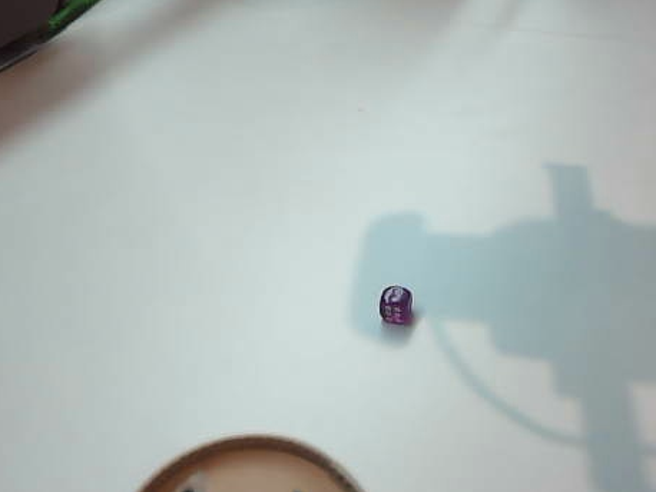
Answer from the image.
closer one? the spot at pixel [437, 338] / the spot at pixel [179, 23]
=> the spot at pixel [437, 338]
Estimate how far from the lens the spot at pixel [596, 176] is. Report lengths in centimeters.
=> about 34.5 centimetres
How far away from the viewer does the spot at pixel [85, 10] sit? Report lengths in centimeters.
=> about 62.6 centimetres
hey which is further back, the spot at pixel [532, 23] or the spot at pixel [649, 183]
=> the spot at pixel [532, 23]
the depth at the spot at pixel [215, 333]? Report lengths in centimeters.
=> about 28.3 centimetres
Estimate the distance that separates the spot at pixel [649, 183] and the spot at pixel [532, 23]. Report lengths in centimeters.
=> about 21.4 centimetres
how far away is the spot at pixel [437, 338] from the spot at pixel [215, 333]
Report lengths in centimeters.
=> about 9.6 centimetres
